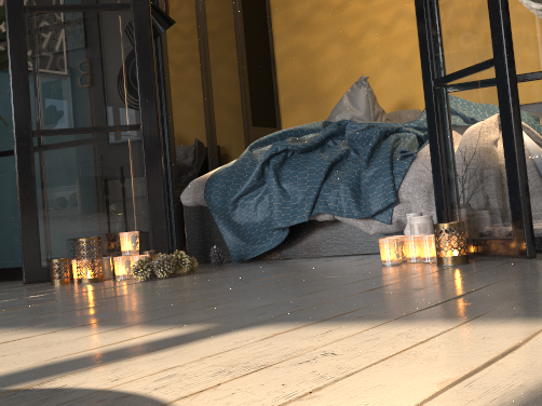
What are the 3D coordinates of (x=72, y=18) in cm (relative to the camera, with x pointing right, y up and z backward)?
(-89, 82, -420)

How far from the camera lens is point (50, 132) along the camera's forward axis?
4.15 meters

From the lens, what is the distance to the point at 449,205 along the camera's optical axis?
11.8 feet

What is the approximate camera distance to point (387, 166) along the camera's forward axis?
4.17 meters

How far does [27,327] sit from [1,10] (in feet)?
8.08

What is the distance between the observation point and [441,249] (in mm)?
3215

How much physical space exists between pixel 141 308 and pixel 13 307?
61cm

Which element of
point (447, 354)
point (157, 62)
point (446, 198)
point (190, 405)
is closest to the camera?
point (190, 405)

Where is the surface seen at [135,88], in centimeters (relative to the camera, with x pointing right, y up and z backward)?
(-61, 52, -427)

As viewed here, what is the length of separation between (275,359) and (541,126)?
7.43ft

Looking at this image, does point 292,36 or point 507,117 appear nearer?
point 507,117

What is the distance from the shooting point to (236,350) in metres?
1.62

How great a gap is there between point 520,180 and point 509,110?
229mm

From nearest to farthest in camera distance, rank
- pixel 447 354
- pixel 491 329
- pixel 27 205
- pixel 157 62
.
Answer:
1. pixel 447 354
2. pixel 491 329
3. pixel 27 205
4. pixel 157 62

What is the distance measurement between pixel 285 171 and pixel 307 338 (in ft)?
9.28

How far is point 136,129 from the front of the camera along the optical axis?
4.26 metres

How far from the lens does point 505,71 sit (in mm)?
3085

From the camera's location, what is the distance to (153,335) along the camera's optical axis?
195cm

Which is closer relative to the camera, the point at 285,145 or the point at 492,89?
the point at 492,89

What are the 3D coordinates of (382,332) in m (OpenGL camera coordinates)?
(0.19, -0.22, -1.70)

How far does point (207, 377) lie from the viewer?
1372 millimetres

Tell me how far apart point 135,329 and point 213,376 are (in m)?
0.72

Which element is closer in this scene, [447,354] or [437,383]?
[437,383]
